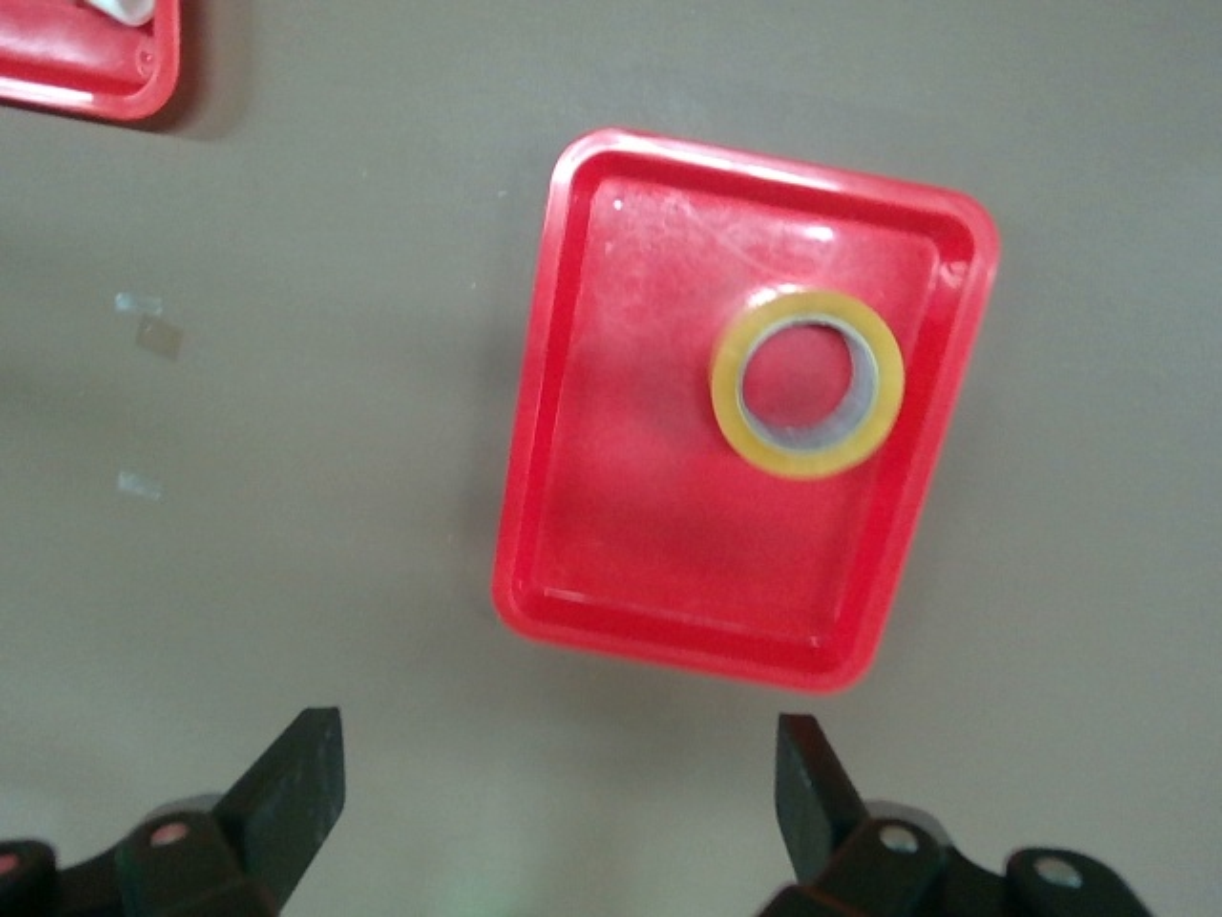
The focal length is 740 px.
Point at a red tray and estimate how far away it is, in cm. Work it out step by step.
Position in the image: (652, 545)
Opposite edges: (692, 667), (785, 162)
Size in the image = sqrt((785 - 692)^2 + (667 - 162)^2) = 513 px
True size: about 33.0 cm
Depth = focal length * true size / size in the image = 740 * 33.0 / 513 = 47.6 cm
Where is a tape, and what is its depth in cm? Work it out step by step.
Position in the image: (846, 438)
Opposite edges: (711, 384), (904, 384)
Size in the image = 904 - 711 = 193 px
True size: about 11.6 cm
Depth = focal length * true size / size in the image = 740 * 11.6 / 193 = 44.5 cm
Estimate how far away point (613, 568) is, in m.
0.527
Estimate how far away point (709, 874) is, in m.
0.597
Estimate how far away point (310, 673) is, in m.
0.568
